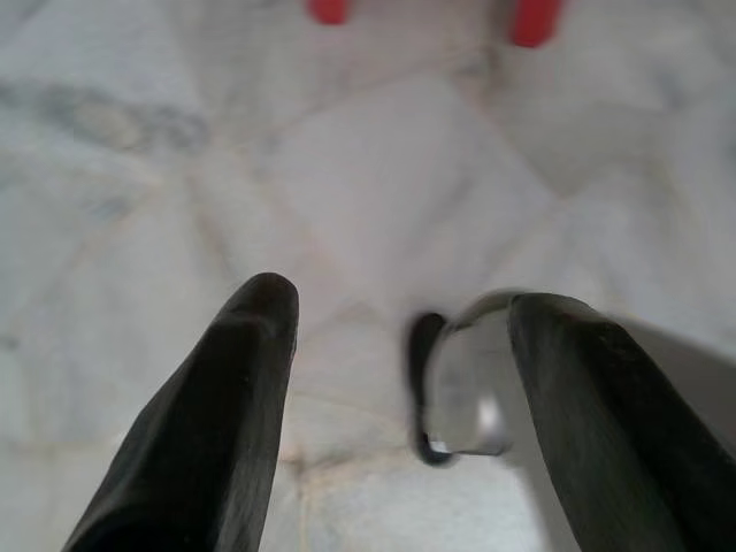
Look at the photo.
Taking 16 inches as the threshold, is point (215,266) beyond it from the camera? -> yes
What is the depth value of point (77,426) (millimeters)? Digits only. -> 670
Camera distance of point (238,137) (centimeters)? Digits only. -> 65.5
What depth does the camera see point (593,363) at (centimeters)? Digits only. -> 6.9
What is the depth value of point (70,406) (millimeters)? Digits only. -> 671
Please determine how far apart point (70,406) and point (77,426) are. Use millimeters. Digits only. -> 30
